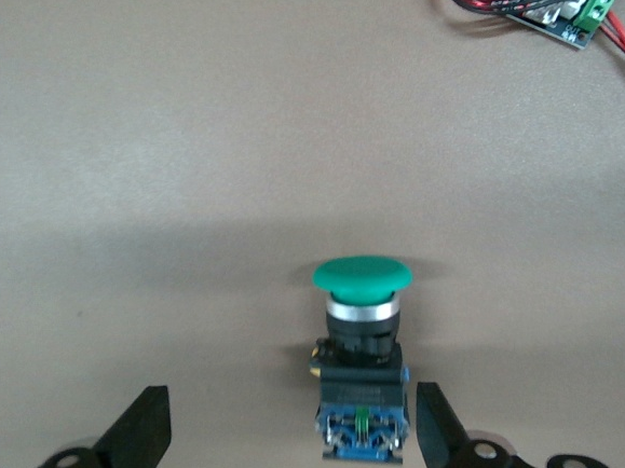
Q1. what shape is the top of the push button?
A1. it's a rounded mushroom shape.

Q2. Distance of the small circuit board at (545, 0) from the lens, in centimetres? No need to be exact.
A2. Looks like 15 cm.

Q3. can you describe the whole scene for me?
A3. a plain greyish-beige surface fills most of the view, with a green-topped push button lying near the bottom between two black gripper fingers. in the top right corner there's part of a small circuit board with a green terminal and red and black wires. the rest of the surface is mostly empty, with some soft shadows.

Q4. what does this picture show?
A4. a green push button with a black and blue body lies on a plain greyish-beige surface between two black gripper fingers, with part of a wired circuit board in the top right corner.

